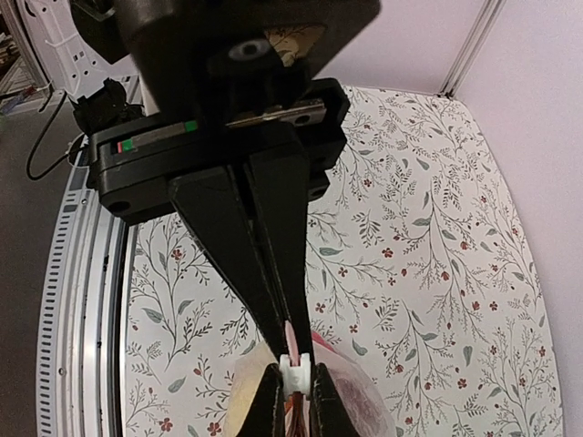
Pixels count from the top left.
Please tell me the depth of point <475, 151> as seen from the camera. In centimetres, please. 59.3 centimetres
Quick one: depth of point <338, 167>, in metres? 0.526 metres
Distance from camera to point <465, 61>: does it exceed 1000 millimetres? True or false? false
